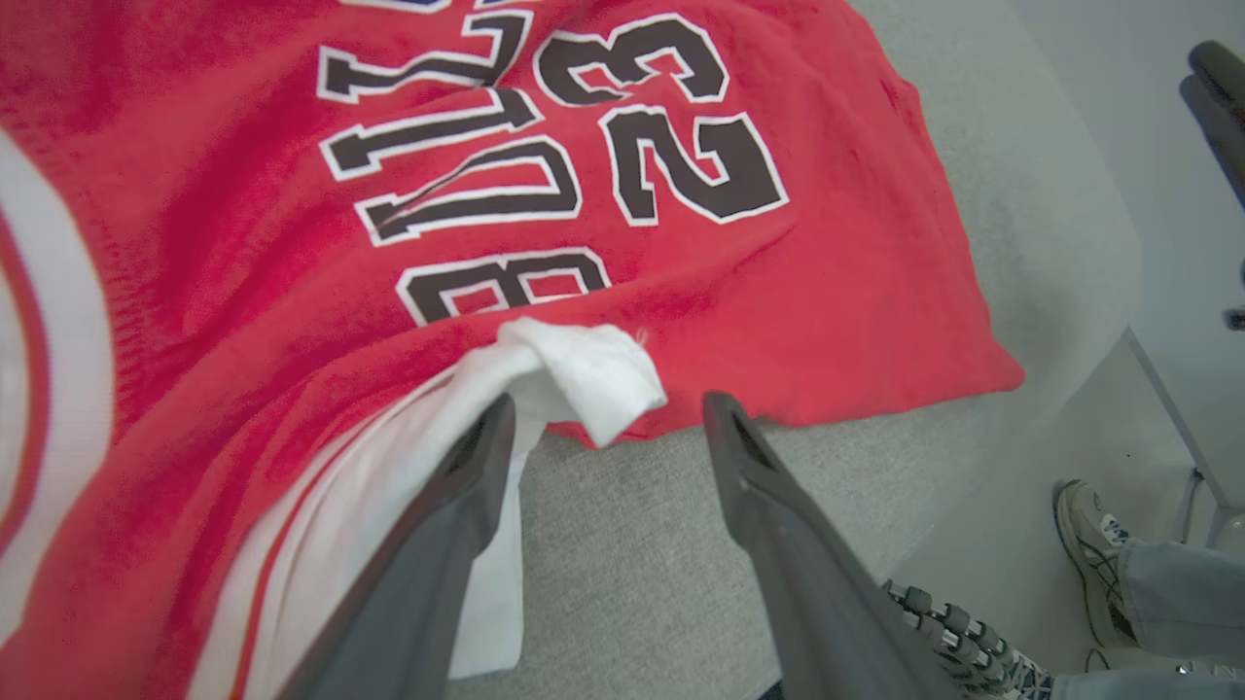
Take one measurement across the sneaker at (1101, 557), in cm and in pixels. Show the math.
Real span ~ 28.2 cm
Opposite edges: (1075, 480), (1131, 645)
Span in the image = sqrt((1131 - 1075)**2 + (645 - 480)**2) = 174 px
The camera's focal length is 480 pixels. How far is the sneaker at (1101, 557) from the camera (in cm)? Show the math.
Depth = focal length * real span / span in the image = 480 * 28.2 / 174 = 77.8 cm
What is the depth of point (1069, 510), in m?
0.778
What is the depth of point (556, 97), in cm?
15.7
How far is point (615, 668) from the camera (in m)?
0.149
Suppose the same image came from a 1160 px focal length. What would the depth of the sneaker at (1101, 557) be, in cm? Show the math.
Depth = focal length * real span / span in the image = 1160 * 28.2 / 174 = 188.0 cm
